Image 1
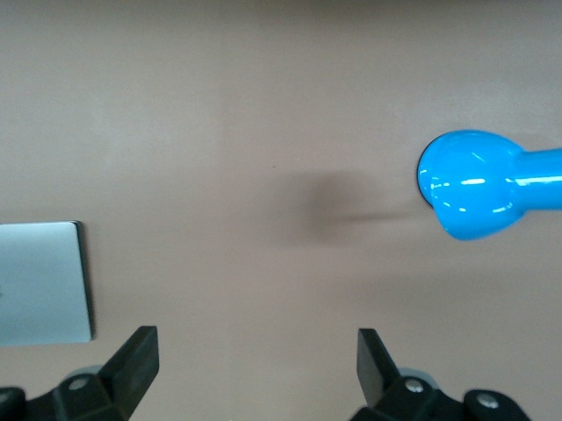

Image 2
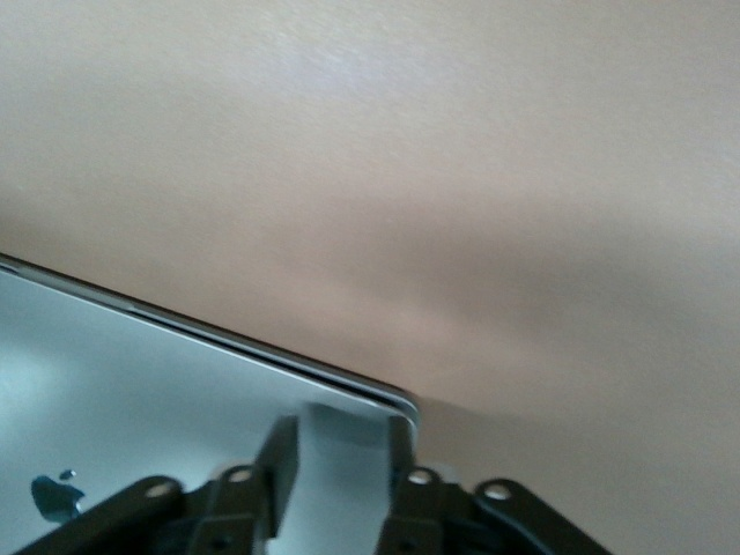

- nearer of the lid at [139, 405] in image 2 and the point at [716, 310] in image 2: the point at [716, 310] in image 2
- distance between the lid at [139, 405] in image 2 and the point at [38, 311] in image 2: 5.7 cm
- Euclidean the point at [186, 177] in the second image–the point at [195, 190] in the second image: 0.6 cm
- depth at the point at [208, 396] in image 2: 18.3 cm
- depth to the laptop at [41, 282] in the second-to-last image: 56.4 cm
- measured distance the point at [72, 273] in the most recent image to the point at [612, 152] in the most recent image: 21.3 cm
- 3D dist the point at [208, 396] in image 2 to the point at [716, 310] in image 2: 19.1 cm
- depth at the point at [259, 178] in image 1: 56.2 cm
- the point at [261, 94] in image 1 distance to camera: 54.6 cm
